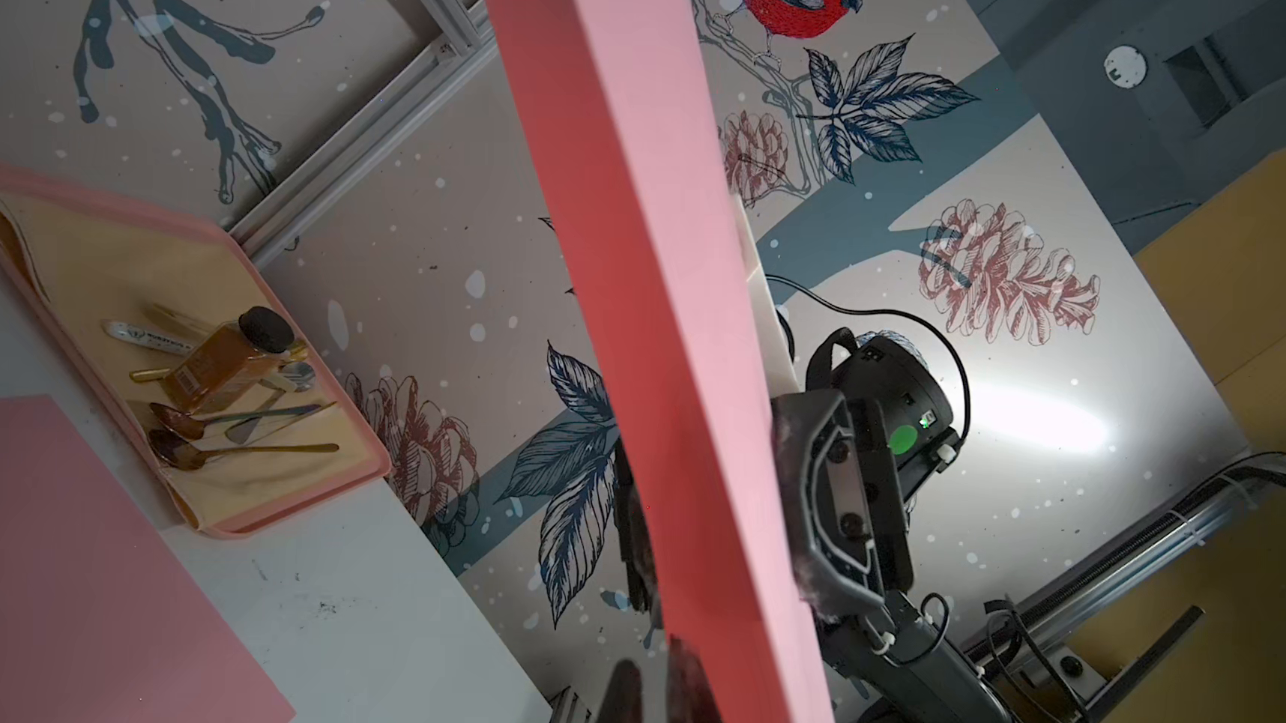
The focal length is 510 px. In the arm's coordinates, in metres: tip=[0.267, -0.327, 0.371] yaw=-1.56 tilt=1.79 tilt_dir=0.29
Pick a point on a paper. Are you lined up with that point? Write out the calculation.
Paper: pixel (109, 703)
Where the gripper would land, going straight down: below the picture
Gap right in the picture ≈ -0.093 m
Gap up in the picture ≈ 0.199 m
Picture right, in the arm's axes = (cos(yaw), sin(yaw)) = (cos(-1.56), sin(-1.56)) = (0.011, -1.000)
Picture up, in the arm's axes = (-sin(yaw), cos(yaw)) = (1.000, 0.011)
Move = gap right × picture right + gap up × picture up = -0.093 × (0.011, -1.000) + 0.199 × (1.000, 0.011) = (0.198, 0.095) m
Goal = tip + move = (0.267, -0.327) + (0.198, 0.095) = (0.465, -0.232) m
Length of the move = √(0.198² + 0.095²) = 0.220 m
Lined up (within 0.02 m)? 0.220 ≥ 0.02, so no
